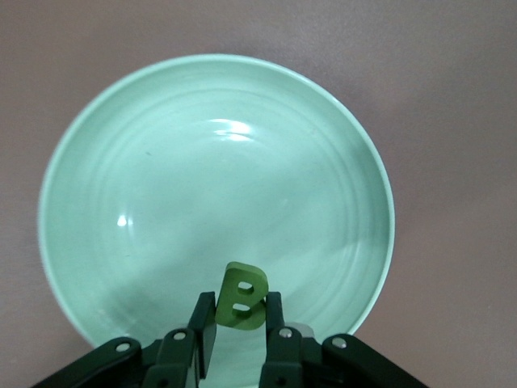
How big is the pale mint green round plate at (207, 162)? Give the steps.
Physical size ≈ 19.1 cm
Edges: (39, 203), (391, 193)
Size in the image = √((391 - 39)² + (203 - 193)²) = 352 px
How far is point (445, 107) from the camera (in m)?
0.19
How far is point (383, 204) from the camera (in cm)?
17.8
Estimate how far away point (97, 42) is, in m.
0.18
